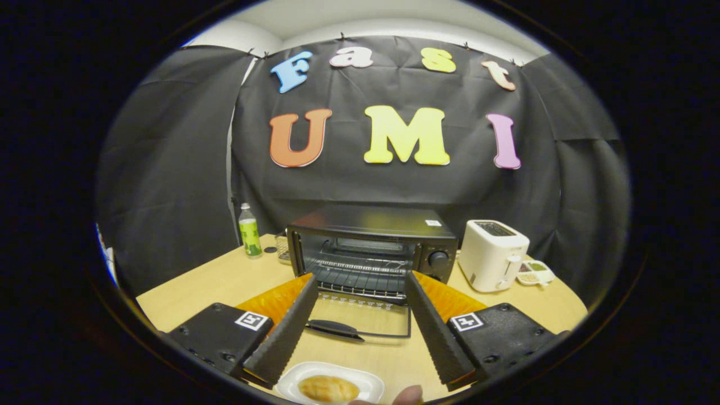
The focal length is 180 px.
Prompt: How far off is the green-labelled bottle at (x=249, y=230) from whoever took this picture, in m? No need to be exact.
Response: It's roughly 0.49 m from the lens.

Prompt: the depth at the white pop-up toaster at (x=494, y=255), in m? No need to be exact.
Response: 0.32 m.

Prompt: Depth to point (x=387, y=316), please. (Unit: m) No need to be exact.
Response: It's roughly 0.32 m from the lens.

